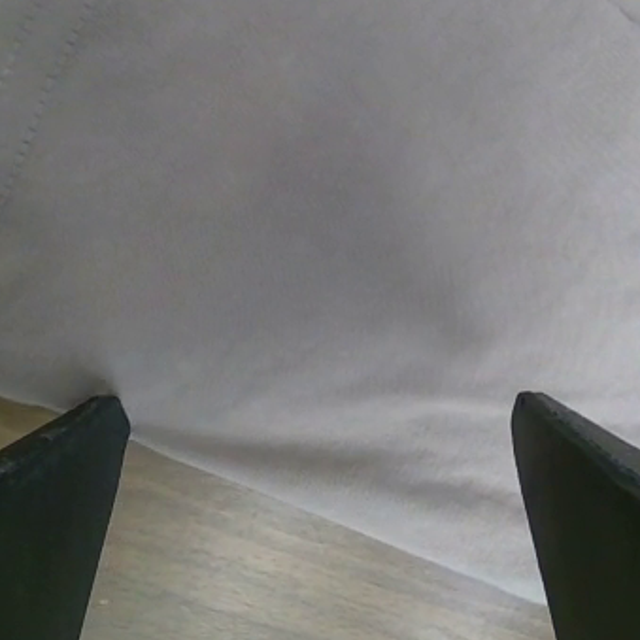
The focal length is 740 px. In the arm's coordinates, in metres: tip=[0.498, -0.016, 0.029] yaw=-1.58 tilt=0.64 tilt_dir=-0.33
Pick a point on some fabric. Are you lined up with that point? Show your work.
Fabric: at (310, 159)
Where the gripper would land if lowered straight down: (298, 385)
Gap right in the image ≈ 0.003 m
Gap up in the image ≈ 0.050 m
Image right, in the arm's axes = (cos(yaw), sin(yaw)) = (cos(-1.58), sin(-1.58)) = (-0.009, -1.000)
Image up, in the arm's axes = (-sin(yaw), cos(yaw)) = (1.000, -0.009)
Move = gap right × image right + gap up × image up = 0.003 × (-0.009, -1.000) + 0.050 × (1.000, -0.009) = (0.050, -0.003) m
Goal = tip + move = (0.498, -0.016) + (0.050, -0.003) = (0.548, -0.019) m
Length of the move = √(0.050² + (-0.003)²) = 0.050 m
Lined up (within 0.02 m)? 0.050 ≥ 0.02, so no
